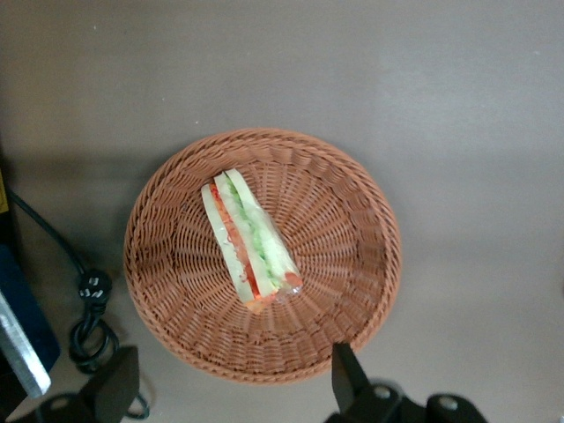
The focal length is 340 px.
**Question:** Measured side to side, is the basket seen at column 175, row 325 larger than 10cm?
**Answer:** Yes

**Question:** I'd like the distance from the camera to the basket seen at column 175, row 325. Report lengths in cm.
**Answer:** 38.6cm

